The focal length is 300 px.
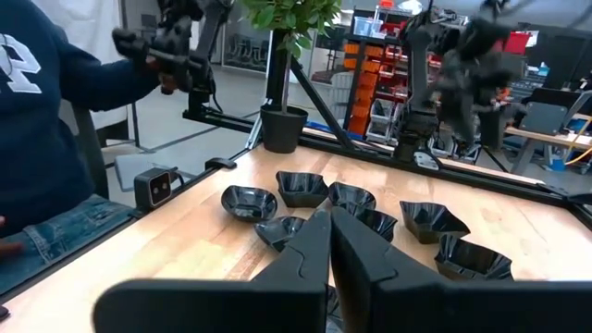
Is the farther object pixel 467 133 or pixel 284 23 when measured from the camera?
pixel 284 23

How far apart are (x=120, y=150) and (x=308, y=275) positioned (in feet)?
9.557

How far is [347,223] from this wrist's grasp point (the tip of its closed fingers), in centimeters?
2.2

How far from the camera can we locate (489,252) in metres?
0.407

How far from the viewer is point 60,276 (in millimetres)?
308

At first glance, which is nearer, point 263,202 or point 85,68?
point 263,202

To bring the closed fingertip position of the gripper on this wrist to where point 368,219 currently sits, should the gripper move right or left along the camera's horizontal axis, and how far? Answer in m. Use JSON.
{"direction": "right", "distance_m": 0.100}

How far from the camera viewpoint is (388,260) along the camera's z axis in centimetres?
6.6

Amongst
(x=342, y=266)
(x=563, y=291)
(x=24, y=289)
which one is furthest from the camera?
(x=24, y=289)

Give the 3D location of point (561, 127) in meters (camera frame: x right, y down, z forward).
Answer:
(1.869, -0.286, 2.095)

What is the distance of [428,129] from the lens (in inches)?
28.30

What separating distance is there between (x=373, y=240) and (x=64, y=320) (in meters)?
0.317

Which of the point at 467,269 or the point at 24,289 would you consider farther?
the point at 467,269

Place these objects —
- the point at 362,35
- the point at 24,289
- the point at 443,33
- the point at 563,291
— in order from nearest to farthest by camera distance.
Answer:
the point at 563,291 → the point at 24,289 → the point at 443,33 → the point at 362,35

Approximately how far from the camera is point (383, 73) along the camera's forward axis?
2.817 meters

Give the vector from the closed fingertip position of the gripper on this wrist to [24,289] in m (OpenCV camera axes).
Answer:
(-0.274, 0.099, 0.178)

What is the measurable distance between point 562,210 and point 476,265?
42.6cm

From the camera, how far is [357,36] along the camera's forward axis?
290.1cm

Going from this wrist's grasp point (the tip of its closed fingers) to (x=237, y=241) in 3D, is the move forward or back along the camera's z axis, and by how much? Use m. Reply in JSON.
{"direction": "forward", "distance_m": 0.291}

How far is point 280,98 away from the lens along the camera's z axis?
769mm

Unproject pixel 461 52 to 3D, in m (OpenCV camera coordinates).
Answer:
(0.279, -0.197, 0.506)

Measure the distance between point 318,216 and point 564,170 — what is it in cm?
422.9

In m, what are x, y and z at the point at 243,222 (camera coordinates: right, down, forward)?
(-0.079, 0.081, 0.443)

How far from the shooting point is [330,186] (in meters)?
0.551

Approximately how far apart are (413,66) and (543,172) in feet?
10.598

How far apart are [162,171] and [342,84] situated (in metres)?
2.912

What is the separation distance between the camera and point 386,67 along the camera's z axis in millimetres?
2795
